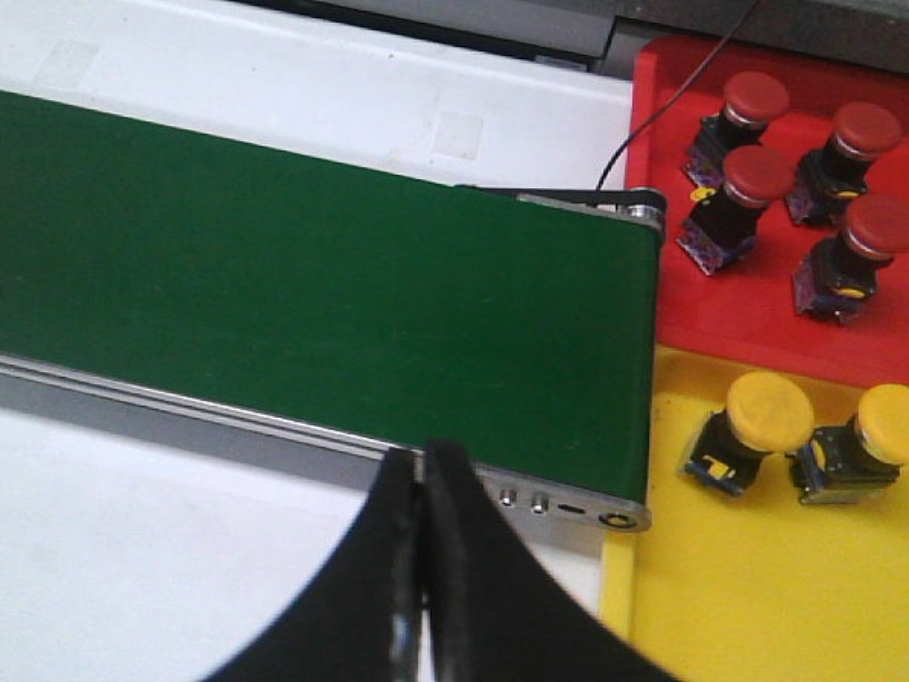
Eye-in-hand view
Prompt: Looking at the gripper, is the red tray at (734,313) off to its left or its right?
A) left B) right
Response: B

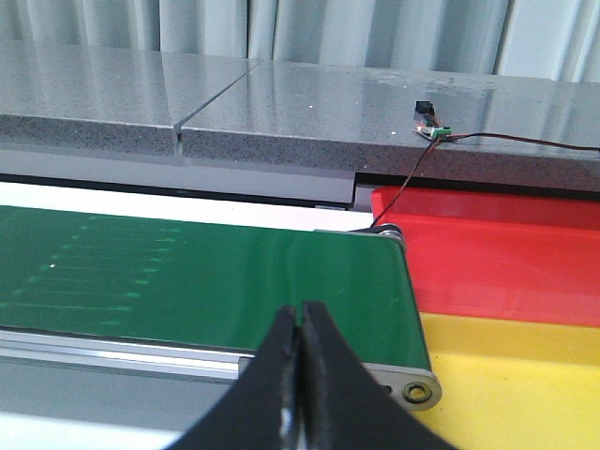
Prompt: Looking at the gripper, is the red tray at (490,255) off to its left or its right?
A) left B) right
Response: B

